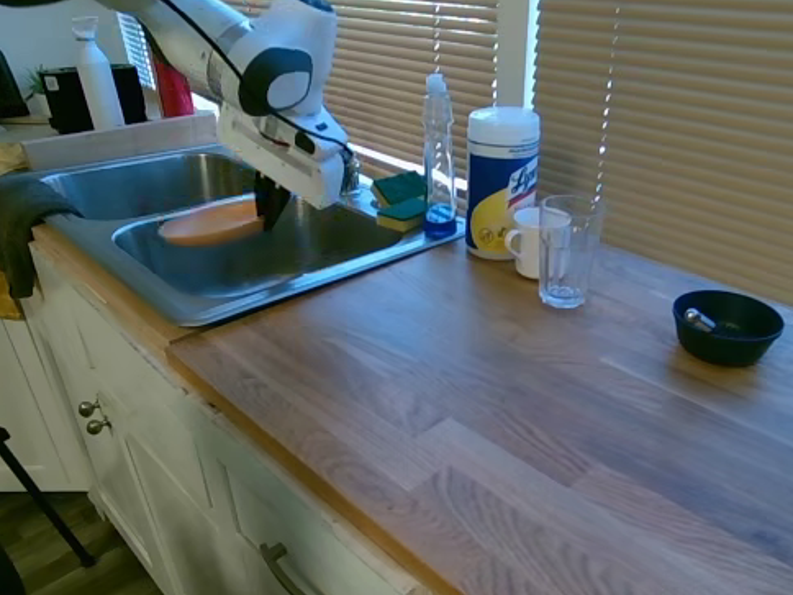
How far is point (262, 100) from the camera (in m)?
0.721
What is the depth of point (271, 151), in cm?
88.6
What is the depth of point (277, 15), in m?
0.722
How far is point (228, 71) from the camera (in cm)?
70.3
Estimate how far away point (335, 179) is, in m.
0.874
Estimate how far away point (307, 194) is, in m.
0.894
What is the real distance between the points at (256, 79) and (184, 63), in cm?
9.6
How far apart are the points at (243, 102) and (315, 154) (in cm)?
13.1
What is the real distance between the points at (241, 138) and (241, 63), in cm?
21.4
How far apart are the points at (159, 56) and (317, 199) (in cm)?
24.7
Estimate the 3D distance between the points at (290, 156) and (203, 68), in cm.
17.8
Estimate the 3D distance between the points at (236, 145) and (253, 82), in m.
0.224
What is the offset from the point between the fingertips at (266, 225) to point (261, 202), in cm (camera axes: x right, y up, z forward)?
0.3, 2.7, -3.4
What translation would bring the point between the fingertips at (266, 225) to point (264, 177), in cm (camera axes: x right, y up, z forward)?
1.6, 5.6, -6.2
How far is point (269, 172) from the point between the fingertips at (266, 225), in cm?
10.3
